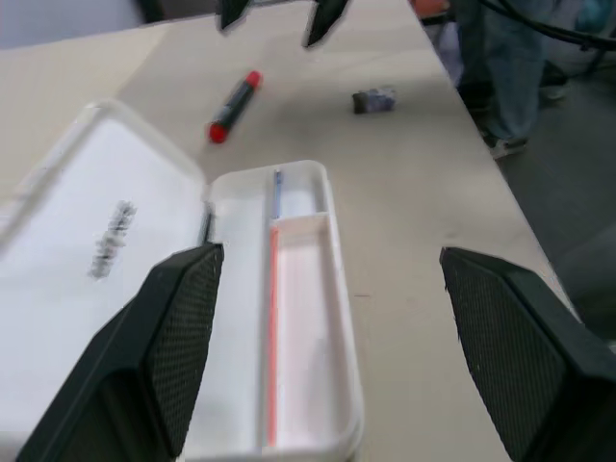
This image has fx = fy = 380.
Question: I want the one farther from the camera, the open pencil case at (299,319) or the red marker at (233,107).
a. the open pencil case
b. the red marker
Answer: b. the red marker

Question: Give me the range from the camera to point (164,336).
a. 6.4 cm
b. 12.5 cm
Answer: a. 6.4 cm

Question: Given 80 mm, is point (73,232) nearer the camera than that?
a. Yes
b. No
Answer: b. No

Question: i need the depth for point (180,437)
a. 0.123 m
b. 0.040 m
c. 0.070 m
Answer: c. 0.070 m

